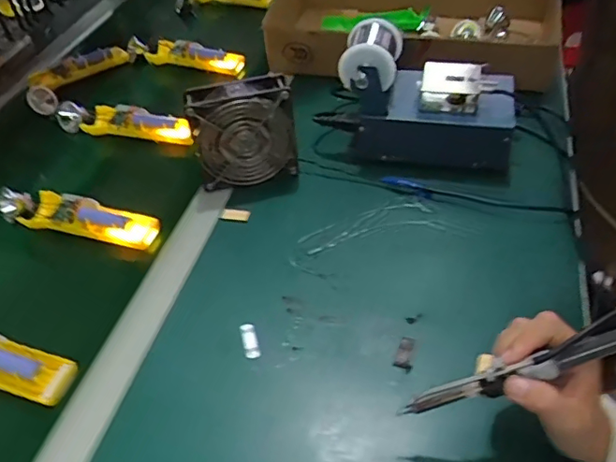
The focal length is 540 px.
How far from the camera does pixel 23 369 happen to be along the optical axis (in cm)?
48.3

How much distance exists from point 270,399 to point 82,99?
82.9 centimetres

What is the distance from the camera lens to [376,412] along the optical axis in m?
0.47

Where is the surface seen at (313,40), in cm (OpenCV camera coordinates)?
(0.7, -27.0, 76.1)

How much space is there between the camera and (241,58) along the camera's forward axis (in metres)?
0.84

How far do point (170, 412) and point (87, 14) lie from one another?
0.86m

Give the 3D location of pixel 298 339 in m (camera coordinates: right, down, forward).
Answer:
(-0.009, 0.102, 0.504)

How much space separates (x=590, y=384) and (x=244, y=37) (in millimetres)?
851

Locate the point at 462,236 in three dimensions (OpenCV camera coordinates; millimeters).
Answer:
(166, 6, 579)

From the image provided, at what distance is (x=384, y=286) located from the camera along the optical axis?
21.26 inches

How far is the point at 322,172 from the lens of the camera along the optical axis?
66.6 centimetres

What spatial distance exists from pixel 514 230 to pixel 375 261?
0.509ft

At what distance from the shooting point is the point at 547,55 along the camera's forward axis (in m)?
0.68

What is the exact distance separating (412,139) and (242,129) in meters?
0.20

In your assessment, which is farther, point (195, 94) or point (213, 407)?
point (195, 94)

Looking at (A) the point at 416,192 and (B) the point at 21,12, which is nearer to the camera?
(A) the point at 416,192

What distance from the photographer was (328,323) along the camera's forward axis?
516mm

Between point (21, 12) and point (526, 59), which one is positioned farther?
point (21, 12)

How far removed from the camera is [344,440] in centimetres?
47.1

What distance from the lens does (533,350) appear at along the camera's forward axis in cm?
36.9

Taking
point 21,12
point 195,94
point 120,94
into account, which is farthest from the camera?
point 120,94

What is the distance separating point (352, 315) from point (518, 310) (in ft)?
0.53

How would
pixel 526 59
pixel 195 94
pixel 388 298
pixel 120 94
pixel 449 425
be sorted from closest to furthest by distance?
1. pixel 449 425
2. pixel 388 298
3. pixel 195 94
4. pixel 526 59
5. pixel 120 94
